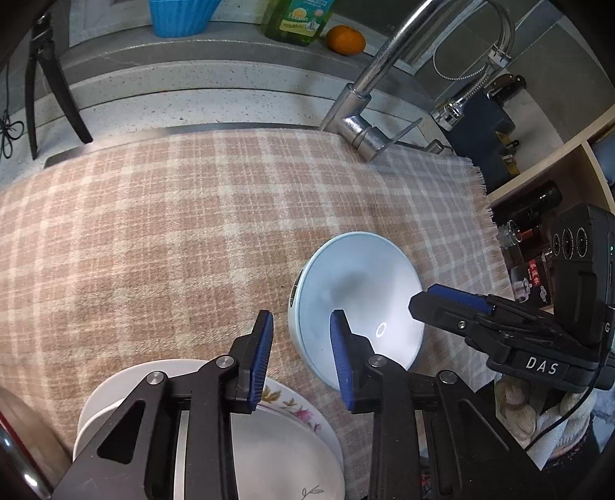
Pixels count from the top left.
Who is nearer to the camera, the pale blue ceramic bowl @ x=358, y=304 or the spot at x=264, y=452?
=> The spot at x=264, y=452
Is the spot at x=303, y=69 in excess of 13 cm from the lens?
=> Yes
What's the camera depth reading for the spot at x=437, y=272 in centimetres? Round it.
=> 28 cm
